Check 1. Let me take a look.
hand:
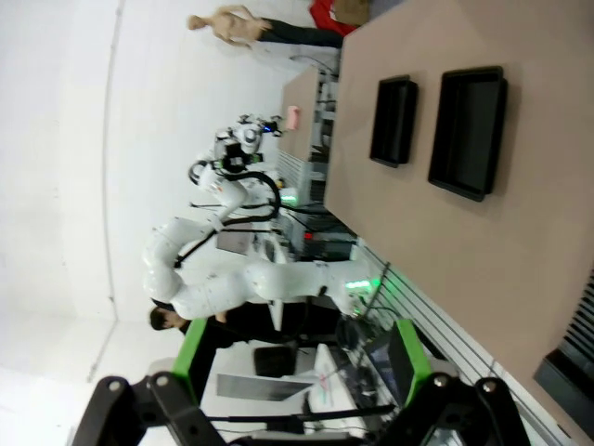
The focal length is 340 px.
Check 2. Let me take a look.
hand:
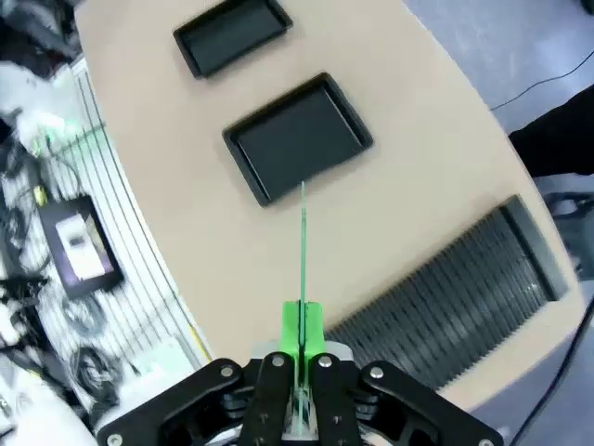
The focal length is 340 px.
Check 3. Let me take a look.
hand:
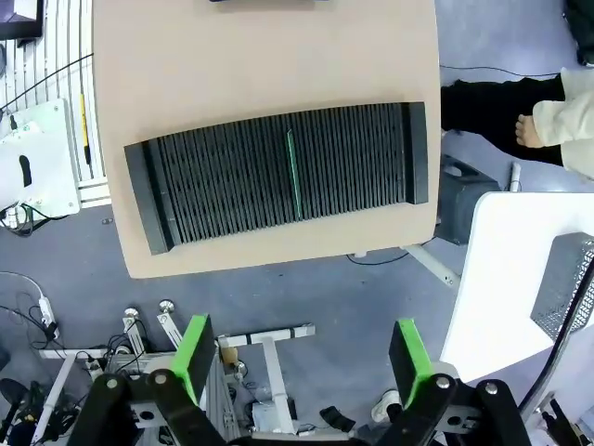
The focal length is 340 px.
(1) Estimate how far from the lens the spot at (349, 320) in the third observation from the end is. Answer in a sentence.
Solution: Judging by eye, the spot at (349, 320) in the third observation from the end is 116.5 centimetres from the camera.
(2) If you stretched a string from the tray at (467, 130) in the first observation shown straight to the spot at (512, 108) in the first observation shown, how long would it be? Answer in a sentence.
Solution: The actual distance between the tray at (467, 130) in the first observation shown and the spot at (512, 108) in the first observation shown is close to 9.9 centimetres.
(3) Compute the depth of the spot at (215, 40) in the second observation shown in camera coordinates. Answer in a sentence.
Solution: The z-distance from the camera to the spot at (215, 40) in the second observation shown is 52.8 centimetres.
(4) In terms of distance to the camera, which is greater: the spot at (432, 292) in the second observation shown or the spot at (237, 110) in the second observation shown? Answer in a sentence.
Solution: Measured from the camera, the farther of the spot at (432, 292) in the second observation shown and the spot at (237, 110) in the second observation shown is the spot at (237, 110) in the second observation shown.
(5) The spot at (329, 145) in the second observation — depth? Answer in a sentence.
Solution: The z-distance from the camera to the spot at (329, 145) in the second observation is 49.7 centimetres.
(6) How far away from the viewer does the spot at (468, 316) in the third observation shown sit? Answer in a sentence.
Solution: The distance from the camera to the spot at (468, 316) in the third observation shown is 77.2 centimetres.
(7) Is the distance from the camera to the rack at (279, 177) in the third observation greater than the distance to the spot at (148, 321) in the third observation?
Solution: No.
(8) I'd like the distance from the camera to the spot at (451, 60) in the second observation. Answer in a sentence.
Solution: Measured from the camera, the spot at (451, 60) in the second observation is 47.8 centimetres away.
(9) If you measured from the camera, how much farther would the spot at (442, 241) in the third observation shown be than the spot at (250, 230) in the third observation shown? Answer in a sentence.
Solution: Along the optical axis, the spot at (442, 241) in the third observation shown lies beyond the spot at (250, 230) in the third observation shown by 117.7 centimetres.
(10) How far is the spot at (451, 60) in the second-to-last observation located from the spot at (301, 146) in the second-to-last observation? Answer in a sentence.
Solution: The spot at (301, 146) in the second-to-last observation lies at a distance from the spot at (451, 60) in the second-to-last observation of about 30.9 centimetres.
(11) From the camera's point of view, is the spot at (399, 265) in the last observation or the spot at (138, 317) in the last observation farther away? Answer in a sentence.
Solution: Of the spot at (138, 317) in the last observation and the spot at (399, 265) in the last observation, the camera is farther from the spot at (399, 265) in the last observation.
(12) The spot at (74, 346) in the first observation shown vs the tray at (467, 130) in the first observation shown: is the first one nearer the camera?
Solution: No.
